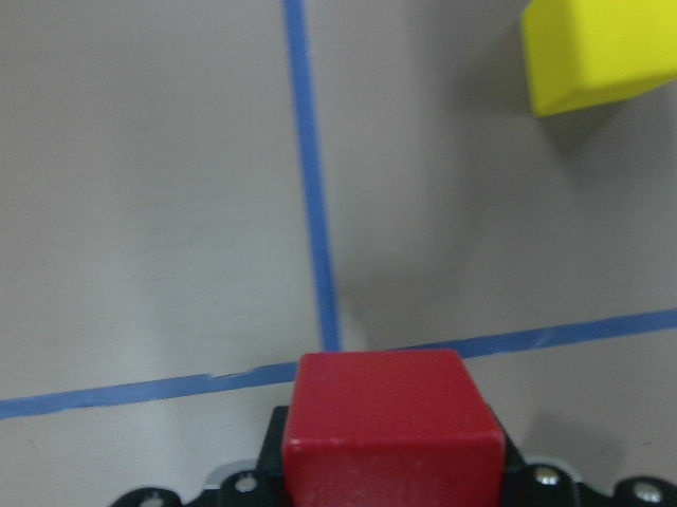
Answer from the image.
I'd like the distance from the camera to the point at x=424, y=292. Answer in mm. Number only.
253

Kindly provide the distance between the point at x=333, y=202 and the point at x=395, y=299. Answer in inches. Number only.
2

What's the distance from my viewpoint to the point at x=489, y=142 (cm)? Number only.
24

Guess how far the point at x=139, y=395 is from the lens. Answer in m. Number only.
0.26

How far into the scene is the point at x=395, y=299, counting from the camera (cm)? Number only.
25

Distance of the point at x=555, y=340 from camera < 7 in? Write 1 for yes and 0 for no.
0

